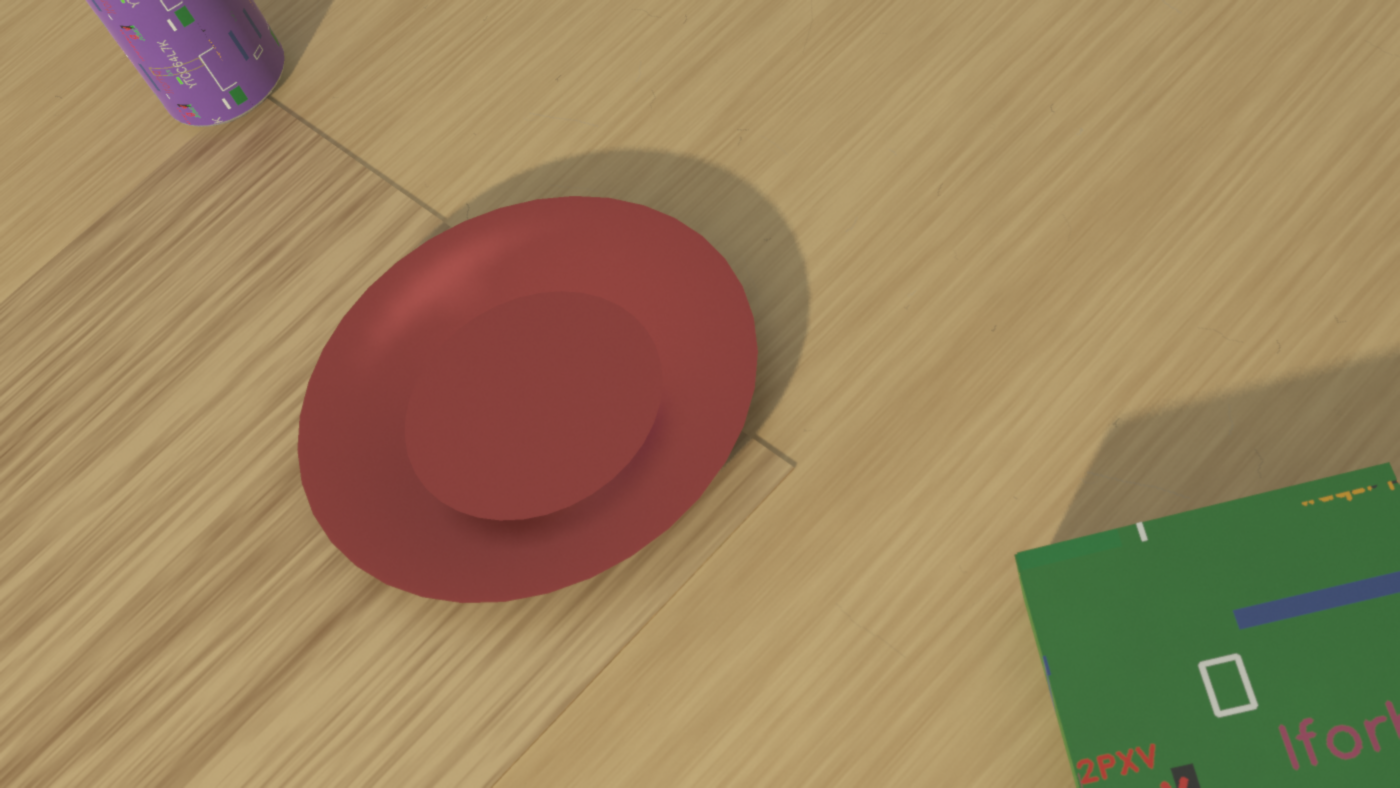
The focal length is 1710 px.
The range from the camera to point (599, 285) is seventy-two centimetres.
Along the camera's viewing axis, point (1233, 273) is sixty-six centimetres out.
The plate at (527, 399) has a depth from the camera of seventy centimetres.
